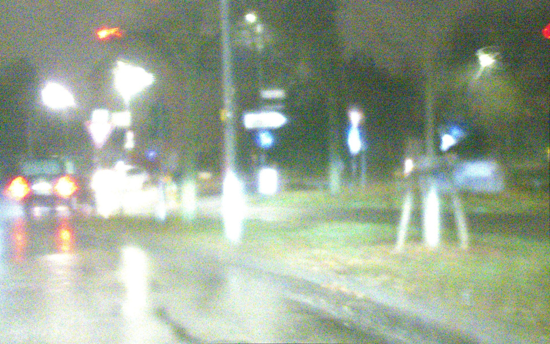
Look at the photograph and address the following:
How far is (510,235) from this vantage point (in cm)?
1635

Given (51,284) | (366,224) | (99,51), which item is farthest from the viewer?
(99,51)

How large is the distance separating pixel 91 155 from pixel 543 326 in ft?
67.9

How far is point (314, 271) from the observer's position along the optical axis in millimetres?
12728

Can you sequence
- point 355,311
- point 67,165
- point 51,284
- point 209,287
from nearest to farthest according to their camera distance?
1. point 355,311
2. point 209,287
3. point 51,284
4. point 67,165

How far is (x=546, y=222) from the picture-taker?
64.3ft

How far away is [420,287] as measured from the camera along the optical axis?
11.0 m

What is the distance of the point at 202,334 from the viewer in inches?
349

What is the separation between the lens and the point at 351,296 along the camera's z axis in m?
11.0

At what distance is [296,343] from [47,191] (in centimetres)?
2519

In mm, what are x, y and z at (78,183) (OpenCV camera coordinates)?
(-5436, 428, 27420)

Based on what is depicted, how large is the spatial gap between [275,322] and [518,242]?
7.73 m

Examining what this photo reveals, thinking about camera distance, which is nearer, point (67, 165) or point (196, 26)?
point (196, 26)

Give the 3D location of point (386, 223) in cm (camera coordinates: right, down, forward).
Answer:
(226, 110, 1964)

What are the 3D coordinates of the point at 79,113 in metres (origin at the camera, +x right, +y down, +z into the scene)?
(-5.40, -1.54, 27.41)

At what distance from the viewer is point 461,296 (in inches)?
398

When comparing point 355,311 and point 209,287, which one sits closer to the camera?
point 355,311

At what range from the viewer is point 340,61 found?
34008mm

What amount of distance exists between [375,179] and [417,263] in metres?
33.5

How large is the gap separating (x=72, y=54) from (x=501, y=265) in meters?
17.2

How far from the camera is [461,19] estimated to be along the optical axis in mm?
13675

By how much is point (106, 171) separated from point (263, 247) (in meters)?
12.3

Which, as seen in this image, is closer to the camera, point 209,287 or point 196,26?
point 209,287
